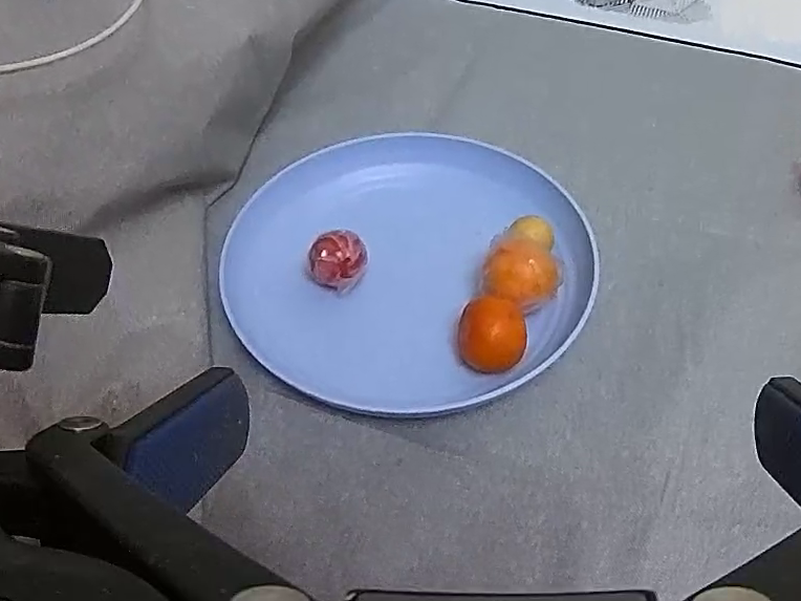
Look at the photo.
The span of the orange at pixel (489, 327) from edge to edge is 3.4 centimeters.
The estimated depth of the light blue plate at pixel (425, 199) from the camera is 46.6 centimeters.
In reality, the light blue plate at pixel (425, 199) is 20.0 centimeters wide.
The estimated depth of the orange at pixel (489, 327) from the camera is 37.0 centimeters.
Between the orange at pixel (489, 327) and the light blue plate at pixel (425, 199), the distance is 12.0 centimeters.
